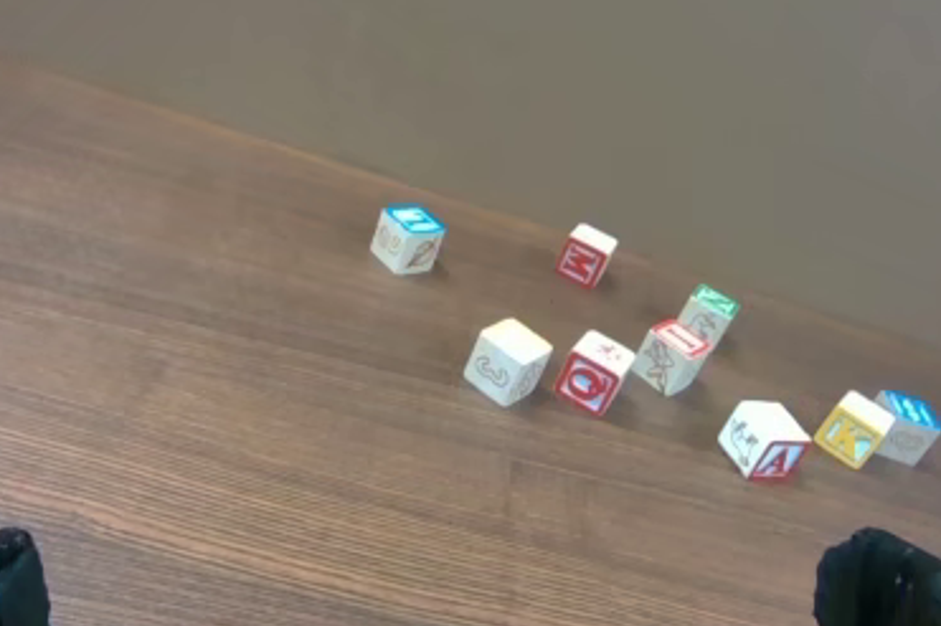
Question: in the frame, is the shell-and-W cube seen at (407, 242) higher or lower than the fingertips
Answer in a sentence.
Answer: In the frame, the shell-and-W cube seen at (407, 242) appears higher than the fingertips.

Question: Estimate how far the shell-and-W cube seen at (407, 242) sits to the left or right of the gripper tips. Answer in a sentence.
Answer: The lateral move that lines the hand up with the shell-and-W cube seen at (407, 242) is 2.7 cm left.

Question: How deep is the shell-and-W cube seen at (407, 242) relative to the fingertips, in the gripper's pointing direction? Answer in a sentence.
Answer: Only counting the approach direction, the shell-and-W cube seen at (407, 242) is forward of the fingertip plane by 38.5 cm.

